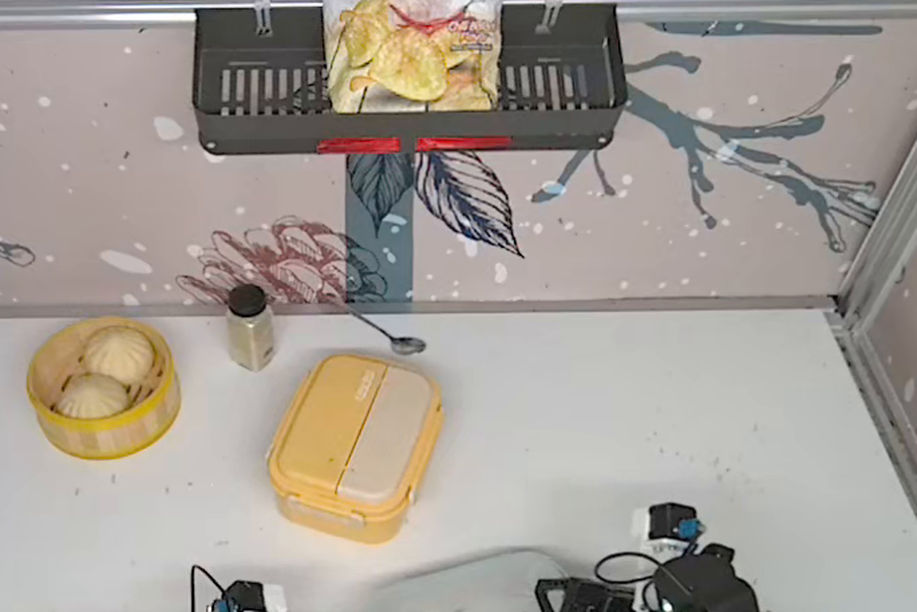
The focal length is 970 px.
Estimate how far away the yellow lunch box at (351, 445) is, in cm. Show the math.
Edge pixels: (276, 420), (426, 470)
Actual size ≈ 16.4 cm
Size in the image = sqrt((426 - 276)^2 + (470 - 420)^2) = 158 px
Distance = focal length * actual size / size in the image = 970 * 16.4 / 158 = 100.7 cm
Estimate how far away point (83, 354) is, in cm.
113.4
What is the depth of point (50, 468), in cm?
109.8
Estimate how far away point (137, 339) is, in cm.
113.4
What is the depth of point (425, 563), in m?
1.00
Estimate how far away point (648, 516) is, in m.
0.82
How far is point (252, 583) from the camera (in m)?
0.83
